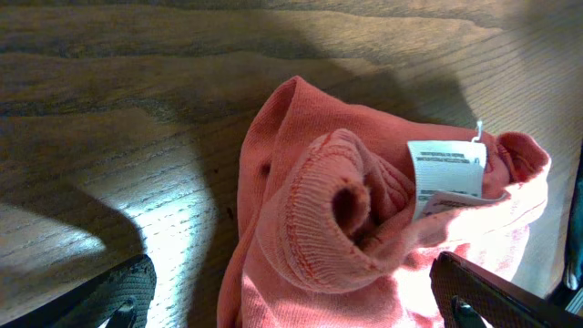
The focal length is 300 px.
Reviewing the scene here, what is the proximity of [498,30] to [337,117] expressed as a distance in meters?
0.158

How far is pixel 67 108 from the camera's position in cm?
8.1

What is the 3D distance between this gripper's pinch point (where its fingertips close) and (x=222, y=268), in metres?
0.039

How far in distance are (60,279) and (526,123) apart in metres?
0.311

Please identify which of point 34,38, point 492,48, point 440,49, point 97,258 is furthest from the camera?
point 492,48

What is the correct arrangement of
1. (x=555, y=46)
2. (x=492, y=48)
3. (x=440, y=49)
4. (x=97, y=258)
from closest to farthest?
1. (x=97, y=258)
2. (x=440, y=49)
3. (x=492, y=48)
4. (x=555, y=46)

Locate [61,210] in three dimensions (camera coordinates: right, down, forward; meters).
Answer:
(-0.068, 0.013, 0.086)

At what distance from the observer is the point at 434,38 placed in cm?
15.5

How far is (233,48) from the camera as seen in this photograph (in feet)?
0.331

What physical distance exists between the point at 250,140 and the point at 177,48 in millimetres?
37

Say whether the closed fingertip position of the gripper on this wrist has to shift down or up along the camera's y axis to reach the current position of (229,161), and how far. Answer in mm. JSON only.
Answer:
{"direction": "up", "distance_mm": 35}

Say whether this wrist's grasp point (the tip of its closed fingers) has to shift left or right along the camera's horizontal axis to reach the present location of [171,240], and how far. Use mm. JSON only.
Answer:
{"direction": "left", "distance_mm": 43}

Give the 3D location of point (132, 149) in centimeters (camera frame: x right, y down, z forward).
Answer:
(-5.1, -0.5, 9.2)

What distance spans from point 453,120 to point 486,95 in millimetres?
39

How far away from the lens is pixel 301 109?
0.099 meters

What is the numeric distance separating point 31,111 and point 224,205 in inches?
2.50

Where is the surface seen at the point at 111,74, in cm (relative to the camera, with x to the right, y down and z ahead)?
(-5.2, -2.6, 8.4)

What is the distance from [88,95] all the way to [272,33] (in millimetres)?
62

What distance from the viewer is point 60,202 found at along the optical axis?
8.5cm

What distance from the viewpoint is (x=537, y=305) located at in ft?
0.196

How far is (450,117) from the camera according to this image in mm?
181

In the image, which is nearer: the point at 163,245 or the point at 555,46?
the point at 163,245

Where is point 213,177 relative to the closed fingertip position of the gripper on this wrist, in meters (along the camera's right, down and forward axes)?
(-0.029, -0.029, 0.013)

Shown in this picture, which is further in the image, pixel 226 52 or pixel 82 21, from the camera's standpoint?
pixel 226 52

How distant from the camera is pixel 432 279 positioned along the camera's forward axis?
96mm

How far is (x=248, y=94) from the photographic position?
108 millimetres
